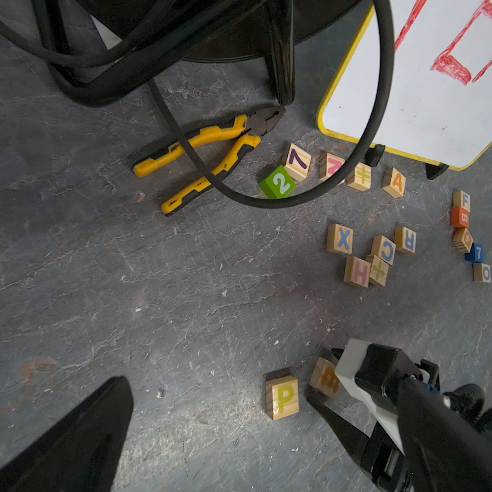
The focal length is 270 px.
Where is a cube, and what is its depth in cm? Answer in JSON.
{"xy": [298, 158], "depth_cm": 31.2}
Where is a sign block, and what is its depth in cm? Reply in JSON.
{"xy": [279, 185], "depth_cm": 29.3}
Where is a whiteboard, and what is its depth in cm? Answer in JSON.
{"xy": [481, 53], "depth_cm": 31.5}
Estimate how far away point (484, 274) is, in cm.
48.3
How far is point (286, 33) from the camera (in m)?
0.188
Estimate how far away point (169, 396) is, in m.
0.231
